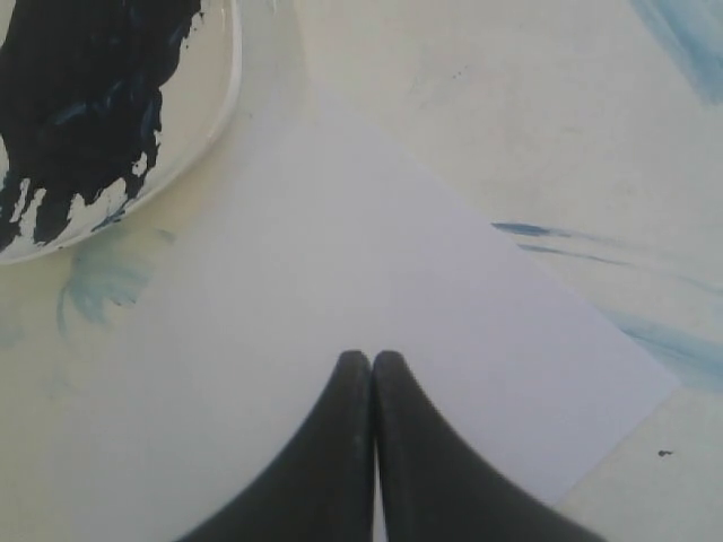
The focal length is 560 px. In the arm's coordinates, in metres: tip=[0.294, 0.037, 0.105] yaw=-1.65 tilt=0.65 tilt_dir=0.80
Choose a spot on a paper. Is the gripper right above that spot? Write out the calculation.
Paper: at (330, 248)
Going straight down, the gripper lands at: (489, 350)
Gap right in the picture ≈ -0.069 m
Gap up in the picture ≈ 0.036 m
Picture right, in the arm's axes = (cos(yaw), sin(yaw)) = (cos(-1.65), sin(-1.65)) = (-0.079, -0.997)
Picture up, in the arm's axes = (-sin(yaw), cos(yaw)) = (0.997, -0.079)
Move = gap right × picture right + gap up × picture up = -0.069 × (-0.079, -0.997) + 0.036 × (0.997, -0.079) = (0.041, 0.066) m
Goal = tip + move = (0.294, 0.037) + (0.041, 0.066) = (0.335, 0.103) m
Length of the move = √(0.041² + 0.066²) = 0.078 m
Lined up (within 0.02 m)? 0.078 ≥ 0.02, so no
